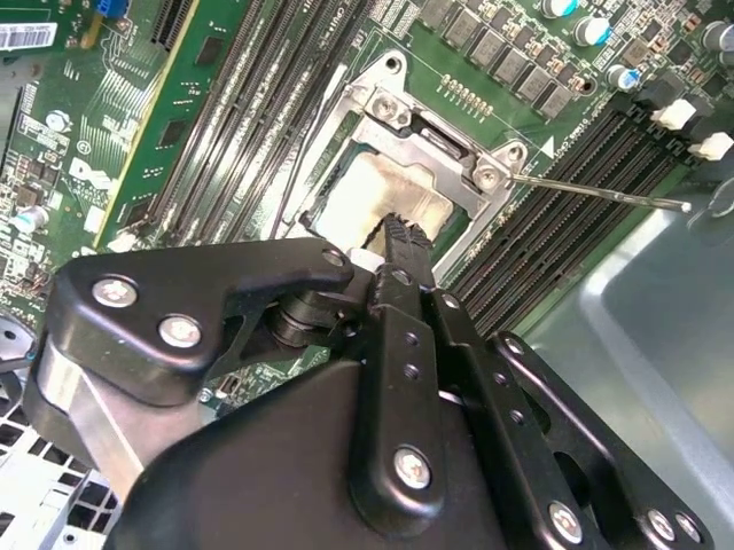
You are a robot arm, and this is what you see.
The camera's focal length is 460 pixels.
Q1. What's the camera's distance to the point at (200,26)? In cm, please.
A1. Estimated at 12.7 cm.

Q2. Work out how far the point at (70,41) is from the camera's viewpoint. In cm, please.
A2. I'd say 13.5 cm.

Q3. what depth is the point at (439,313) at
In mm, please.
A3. Estimated at 117 mm.

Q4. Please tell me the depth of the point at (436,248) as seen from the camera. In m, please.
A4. Depth: 0.189 m.

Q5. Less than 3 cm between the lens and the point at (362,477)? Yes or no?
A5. No.

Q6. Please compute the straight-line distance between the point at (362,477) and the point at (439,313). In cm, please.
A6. Somewhere around 6.3 cm.

